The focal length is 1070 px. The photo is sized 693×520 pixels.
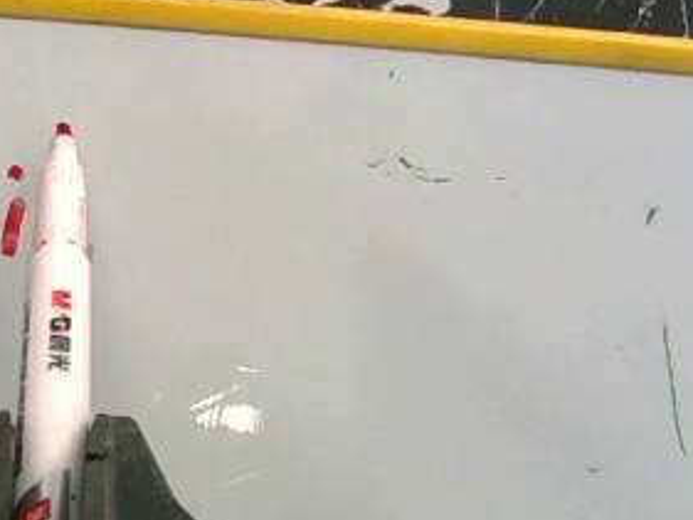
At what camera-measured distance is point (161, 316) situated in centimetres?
21.0

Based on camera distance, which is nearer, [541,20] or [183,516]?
[183,516]

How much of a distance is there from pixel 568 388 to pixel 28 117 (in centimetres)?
12.4

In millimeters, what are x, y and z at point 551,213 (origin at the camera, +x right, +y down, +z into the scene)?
(38, -9, 219)

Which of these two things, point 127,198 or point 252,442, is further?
point 252,442

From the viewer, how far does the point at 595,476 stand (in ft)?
0.808

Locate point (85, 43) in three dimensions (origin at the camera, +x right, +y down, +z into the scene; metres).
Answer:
(-0.047, -0.039, 0.187)

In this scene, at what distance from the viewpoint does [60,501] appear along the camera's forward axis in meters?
0.122

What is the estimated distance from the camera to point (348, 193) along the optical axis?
0.208 m

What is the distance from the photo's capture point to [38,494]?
12.2cm

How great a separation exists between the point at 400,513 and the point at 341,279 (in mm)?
59

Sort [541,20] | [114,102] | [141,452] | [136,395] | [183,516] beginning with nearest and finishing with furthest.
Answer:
[183,516], [141,452], [114,102], [136,395], [541,20]

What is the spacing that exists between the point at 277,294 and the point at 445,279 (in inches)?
1.30

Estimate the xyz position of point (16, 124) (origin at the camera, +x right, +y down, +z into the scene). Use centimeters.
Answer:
(-6.0, -2.5, 18.9)

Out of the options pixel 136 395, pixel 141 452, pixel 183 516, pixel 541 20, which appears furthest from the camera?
pixel 541 20

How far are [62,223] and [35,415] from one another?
0.038m

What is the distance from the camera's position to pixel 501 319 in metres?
0.226

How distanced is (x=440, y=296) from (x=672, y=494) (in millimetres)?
75

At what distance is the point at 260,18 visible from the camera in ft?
0.632

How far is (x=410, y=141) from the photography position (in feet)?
0.680

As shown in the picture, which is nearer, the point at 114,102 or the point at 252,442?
the point at 114,102

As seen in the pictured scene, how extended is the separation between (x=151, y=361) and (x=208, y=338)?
1.2 cm

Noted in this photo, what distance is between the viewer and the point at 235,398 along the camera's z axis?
0.725 feet
